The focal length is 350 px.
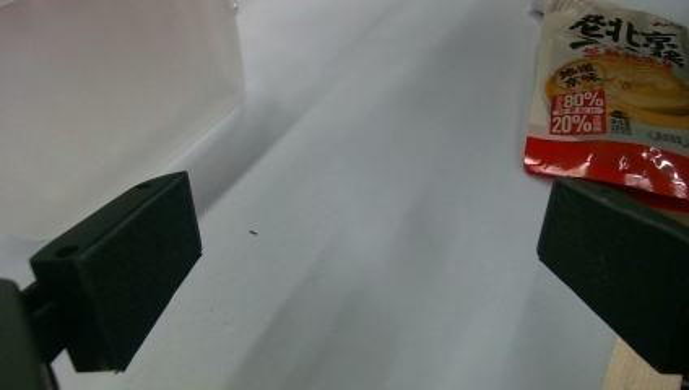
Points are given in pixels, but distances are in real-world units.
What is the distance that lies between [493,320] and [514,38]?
0.644ft

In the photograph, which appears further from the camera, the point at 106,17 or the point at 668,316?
the point at 106,17

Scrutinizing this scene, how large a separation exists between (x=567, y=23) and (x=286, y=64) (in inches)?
7.02

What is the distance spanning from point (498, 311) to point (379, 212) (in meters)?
0.064

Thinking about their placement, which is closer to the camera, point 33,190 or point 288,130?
point 33,190

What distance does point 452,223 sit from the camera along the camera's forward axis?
0.527 ft

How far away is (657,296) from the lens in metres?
0.064

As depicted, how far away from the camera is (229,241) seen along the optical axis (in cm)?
15.6

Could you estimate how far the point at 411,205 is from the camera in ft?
0.545

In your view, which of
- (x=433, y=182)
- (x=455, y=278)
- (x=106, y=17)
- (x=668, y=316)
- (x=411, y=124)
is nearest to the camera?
(x=668, y=316)

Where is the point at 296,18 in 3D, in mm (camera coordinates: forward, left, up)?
(254, 35, 128)

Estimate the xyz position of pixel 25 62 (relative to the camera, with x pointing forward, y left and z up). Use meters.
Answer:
(0.105, 0.095, 0.040)

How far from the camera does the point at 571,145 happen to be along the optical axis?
169 mm

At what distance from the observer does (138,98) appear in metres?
0.144

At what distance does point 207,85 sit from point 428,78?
0.420 feet

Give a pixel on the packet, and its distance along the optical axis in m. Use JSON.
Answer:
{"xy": [618, 98], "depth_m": 0.175}

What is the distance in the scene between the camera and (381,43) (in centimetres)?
23.7

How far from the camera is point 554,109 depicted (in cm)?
18.5
